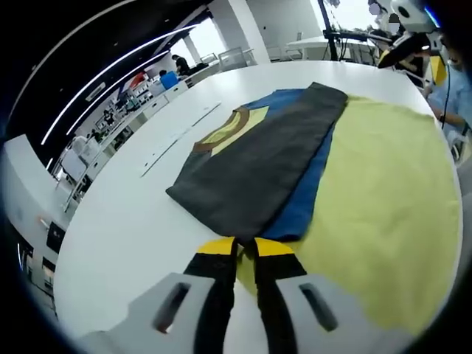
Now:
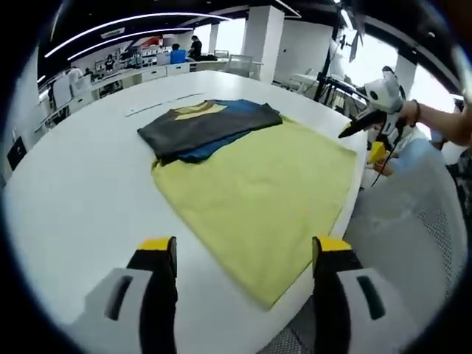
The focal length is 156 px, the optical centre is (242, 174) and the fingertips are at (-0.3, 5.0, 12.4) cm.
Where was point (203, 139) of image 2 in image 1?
[284, 181]
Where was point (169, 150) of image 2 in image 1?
[241, 225]
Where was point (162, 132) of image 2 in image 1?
[207, 184]
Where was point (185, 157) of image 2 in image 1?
[279, 237]
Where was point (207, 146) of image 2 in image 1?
[298, 194]
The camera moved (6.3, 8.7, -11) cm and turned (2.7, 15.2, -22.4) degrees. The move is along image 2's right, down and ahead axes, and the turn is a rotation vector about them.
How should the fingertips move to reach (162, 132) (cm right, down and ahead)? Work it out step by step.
In image 1: (207, 184)
Lens distortion: too large to triangulate
Estimated depth ~ 28.5 cm
Right of the camera ~ -16.6 cm
Down from the camera ~ -8.7 cm
From the fingertips = (right, down, depth) - fingertips = (-16.6, -8.7, 28.5) - (-0.3, 5.0, 12.4) = (-16.3, -13.7, 16.1) cm
Is that point where the fingertips would close? no
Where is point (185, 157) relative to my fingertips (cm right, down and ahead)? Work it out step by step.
In image 1: (279, 237)
Lens distortion: small
With the camera's turn undone = (279, 237) rotated by (-2.7, -15.2, 22.4) degrees = (210, 247)
Parallax in y = 247 - 157 = 90 px
Pixels from centre = 247 - 174 = 73 px
Depth = (focal length * move down - pixels from centre * move ahead) / parallax = (156 * 8.7 - 73 * (-11)) / 90 = (1357.2 - (-803)) / 90 = 2160.2 / 90 = 24.0 cm
Right of the camera ~ -9.3 cm
Down from the camera ~ -2.7 cm
From the fingertips = (right, down, depth) - fingertips = (-9.3, -2.7, 24.0) - (-0.3, 5.0, 12.4) = (-9.0, -7.7, 11.6) cm
Is that point where the fingertips would close? no
